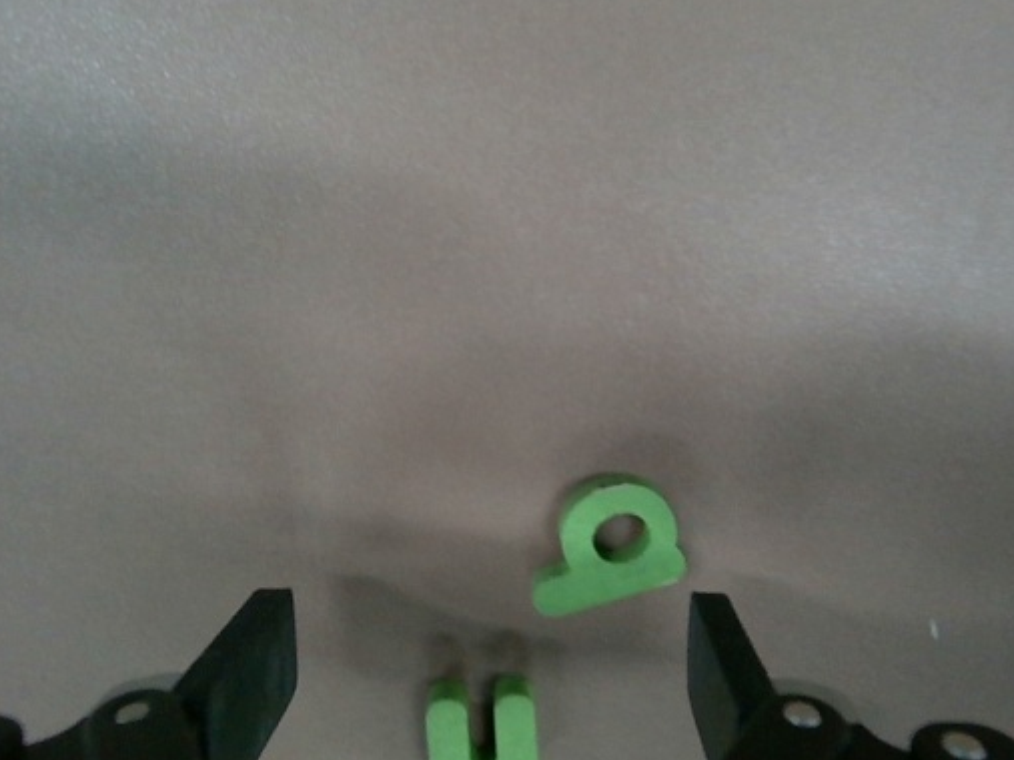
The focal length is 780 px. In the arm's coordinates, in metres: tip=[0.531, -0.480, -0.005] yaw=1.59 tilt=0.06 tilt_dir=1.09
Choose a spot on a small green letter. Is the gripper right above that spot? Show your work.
Small green letter: pixel (594, 578)
Where the gripper would land: (490, 638)
Gap right in the image ≈ 0.021 m
Gap up in the image ≈ 0.016 m
Image right, in the arm's axes = (cos(yaw), sin(yaw)) = (cos(1.59), sin(1.59)) = (-0.019, 1.000)
Image up, in the arm's axes = (-sin(yaw), cos(yaw)) = (-1.000, -0.019)
Move = gap right × image right + gap up × image up = 0.021 × (-0.019, 1.000) + 0.016 × (-1.000, -0.019) = (-0.016, 0.021) m
New position = tip + move = (0.531, -0.480) + (-0.016, 0.021) = (0.515, -0.459) m
Distance to move = √((-0.016)² + 0.021²) = 0.026 m
Lined up (within 0.02 m)? 0.026 ≥ 0.02, so no
